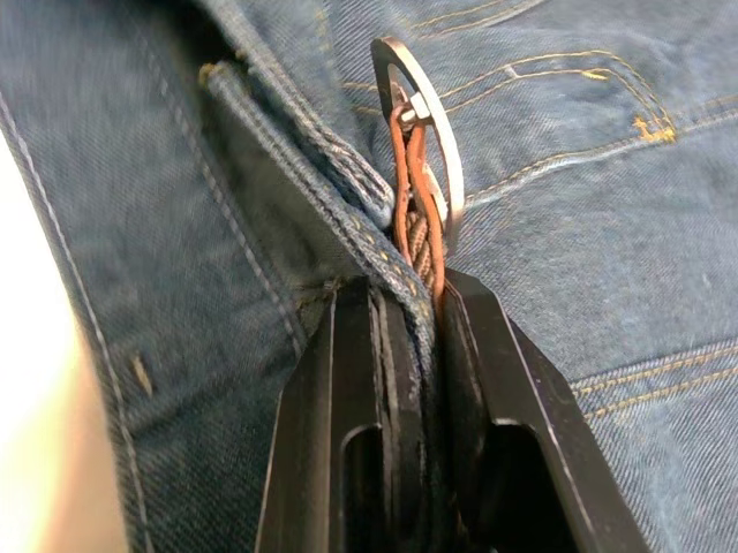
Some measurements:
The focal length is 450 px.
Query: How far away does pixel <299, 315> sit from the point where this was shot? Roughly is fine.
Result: Approx. 9 cm.
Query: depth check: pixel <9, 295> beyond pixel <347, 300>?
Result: Yes.
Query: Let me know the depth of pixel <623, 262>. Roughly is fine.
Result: Approx. 12 cm.
